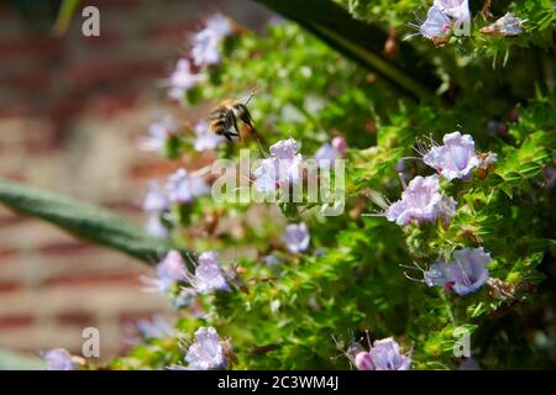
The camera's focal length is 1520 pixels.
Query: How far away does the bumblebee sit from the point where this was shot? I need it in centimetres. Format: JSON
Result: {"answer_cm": 52.8}
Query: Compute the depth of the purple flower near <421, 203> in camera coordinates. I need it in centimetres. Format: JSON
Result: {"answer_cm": 44.0}
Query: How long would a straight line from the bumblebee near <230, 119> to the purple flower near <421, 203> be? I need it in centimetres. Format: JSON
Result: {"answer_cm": 10.9}
